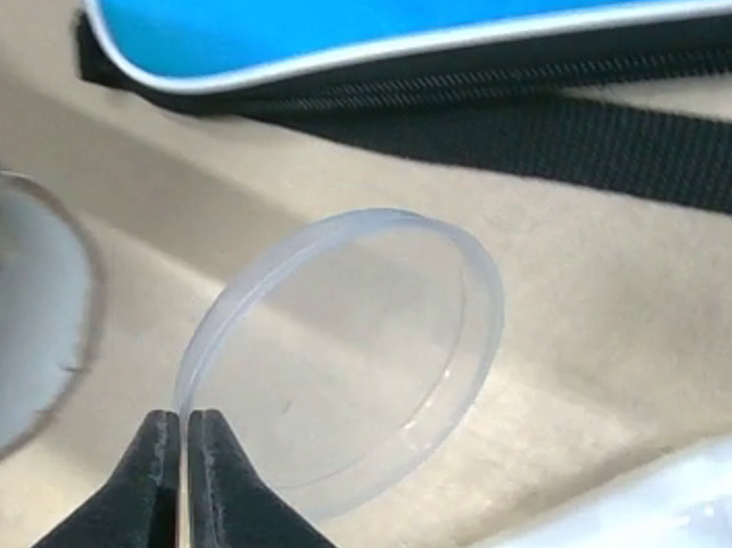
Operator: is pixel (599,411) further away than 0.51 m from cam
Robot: no
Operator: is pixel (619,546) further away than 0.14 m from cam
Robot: yes
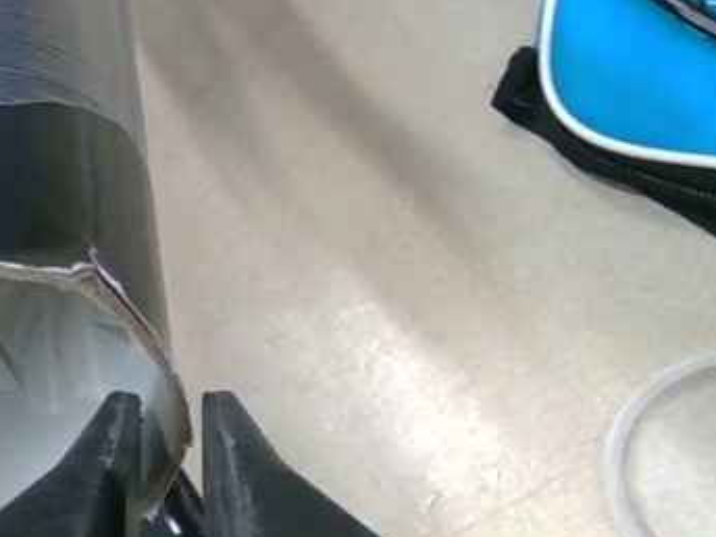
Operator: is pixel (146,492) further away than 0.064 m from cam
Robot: yes
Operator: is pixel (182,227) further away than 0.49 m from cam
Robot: no
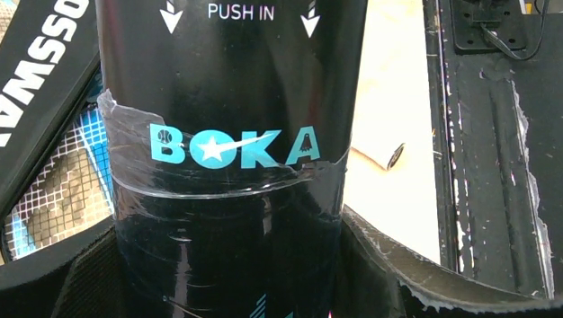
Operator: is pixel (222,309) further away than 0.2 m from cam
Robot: no
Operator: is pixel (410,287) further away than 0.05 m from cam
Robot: yes
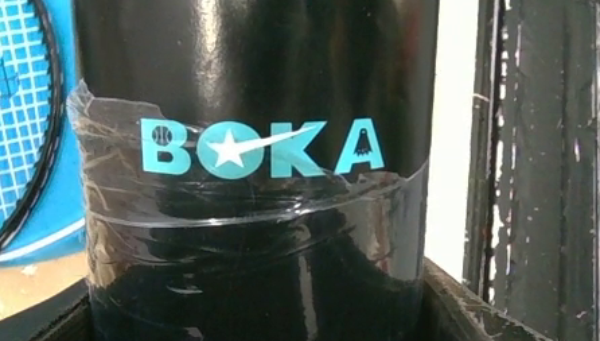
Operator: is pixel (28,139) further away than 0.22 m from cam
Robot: yes
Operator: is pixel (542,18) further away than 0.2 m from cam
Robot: yes
